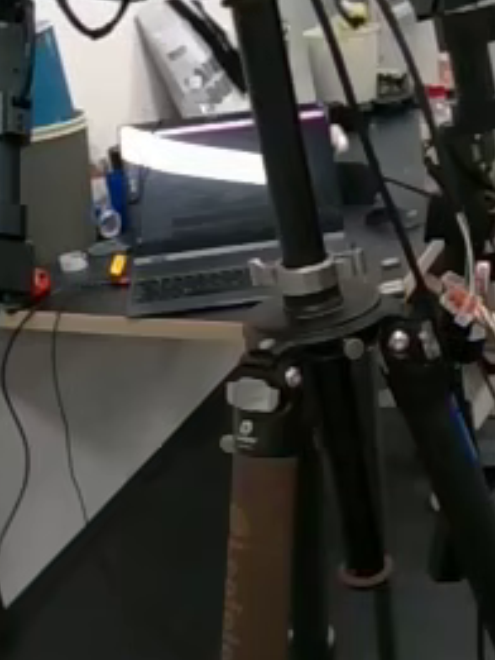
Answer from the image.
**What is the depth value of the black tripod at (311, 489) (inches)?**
28.1 in or so.

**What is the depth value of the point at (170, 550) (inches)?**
83.4 in or so.

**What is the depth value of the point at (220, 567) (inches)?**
80.4 in or so.

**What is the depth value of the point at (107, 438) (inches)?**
88.5 in or so.

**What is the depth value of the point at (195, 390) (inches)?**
103.7 in or so.

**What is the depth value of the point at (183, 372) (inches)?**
100.7 in or so.

